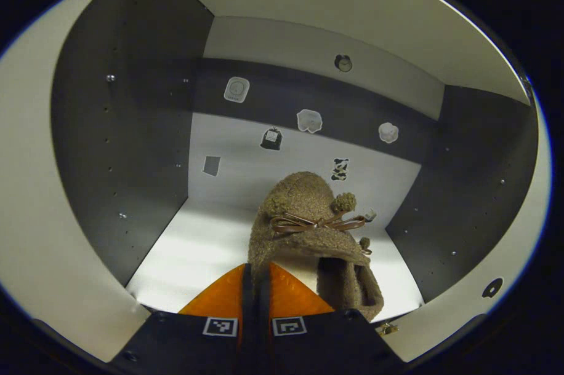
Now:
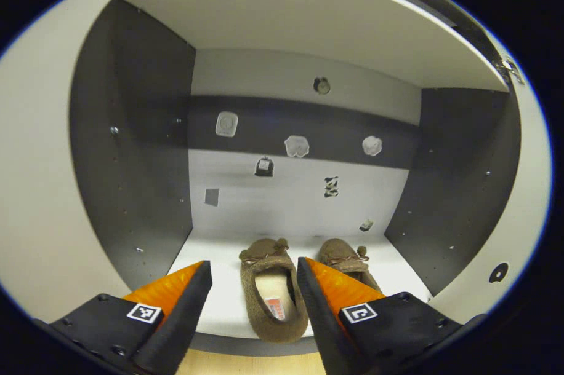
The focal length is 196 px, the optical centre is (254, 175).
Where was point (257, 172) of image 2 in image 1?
[263, 143]
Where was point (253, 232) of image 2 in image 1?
[252, 208]
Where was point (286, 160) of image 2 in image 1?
[296, 134]
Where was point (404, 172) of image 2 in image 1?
[417, 166]
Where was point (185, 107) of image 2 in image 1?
[194, 68]
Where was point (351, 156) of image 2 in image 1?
[365, 140]
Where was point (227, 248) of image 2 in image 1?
[222, 224]
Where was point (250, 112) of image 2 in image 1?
[263, 80]
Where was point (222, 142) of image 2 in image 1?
[230, 108]
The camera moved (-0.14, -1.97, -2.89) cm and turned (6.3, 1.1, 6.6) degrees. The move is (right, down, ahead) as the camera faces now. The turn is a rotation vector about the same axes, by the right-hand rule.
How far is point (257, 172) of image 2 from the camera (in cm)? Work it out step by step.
Match in image 1: (263, 143)
Lens distortion: small
Without the rotation = (263, 143) rotated by (-6.3, -1.1, -6.6) degrees = (257, 164)
Parallax in y = 164 − 172 = -8 px, too small to triangulate
Depth ≈ 39.8 cm
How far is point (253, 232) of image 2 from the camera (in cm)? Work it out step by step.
Match in image 1: (252, 208)
Lens distortion: too large to triangulate
Depth ≈ 45.9 cm
